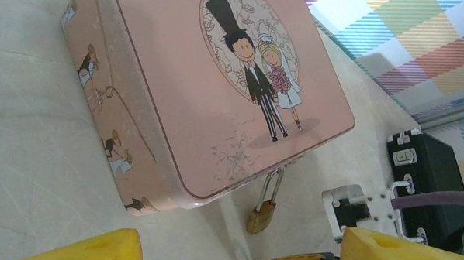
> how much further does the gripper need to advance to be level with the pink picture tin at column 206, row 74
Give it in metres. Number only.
0.135
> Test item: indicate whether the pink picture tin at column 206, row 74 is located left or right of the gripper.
left
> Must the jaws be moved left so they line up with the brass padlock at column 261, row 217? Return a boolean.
False
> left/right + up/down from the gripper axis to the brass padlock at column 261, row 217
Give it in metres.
right 0.021 and down 0.129
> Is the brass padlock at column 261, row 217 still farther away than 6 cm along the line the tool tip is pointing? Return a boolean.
True
